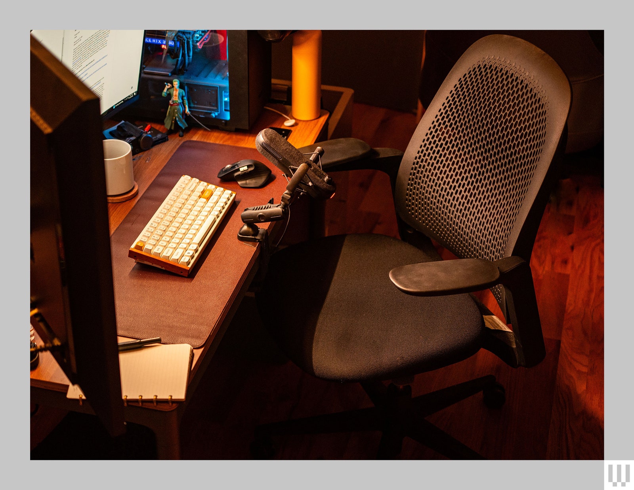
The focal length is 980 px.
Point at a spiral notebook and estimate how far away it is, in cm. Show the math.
Pixel: (152, 374)
Opposite edges: (66, 395), (190, 364)
Apparent size = √((190 − 66)² + (395 − 364)²) = 128 px
Physical size ≈ 23.7 cm
Distance = focal length × physical size / apparent size = 980 × 23.7 / 128 = 181.5 cm
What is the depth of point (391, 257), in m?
2.35
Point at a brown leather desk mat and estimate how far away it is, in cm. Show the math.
Pixel: (213, 268)
Opposite edges: (150, 336), (236, 146)
Apparent size = √((236 − 150)² + (336 − 146)²) = 209 px
Physical size ≈ 43.1 cm
Distance = focal length × physical size / apparent size = 980 × 43.1 / 209 = 202.1 cm
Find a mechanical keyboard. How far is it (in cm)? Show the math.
Pixel: (182, 226)
Opposite edges: (147, 264), (217, 187)
Apparent size = √((217 − 147)² + (264 − 187)²) = 104 px
Physical size ≈ 22.3 cm
Distance = focal length × physical size / apparent size = 980 × 22.3 / 104 = 210.1 cm
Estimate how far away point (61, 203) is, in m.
1.42
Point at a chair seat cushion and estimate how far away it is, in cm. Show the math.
Pixel: (363, 312)
Opposite edges: (264, 285), (480, 344)
Apparent size = √((480 − 264)² + (344 − 285)²) = 224 px
Physical size ≈ 49.9 cm
Distance = focal length × physical size / apparent size = 980 × 49.9 / 224 = 218.3 cm
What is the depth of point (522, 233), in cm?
200.6
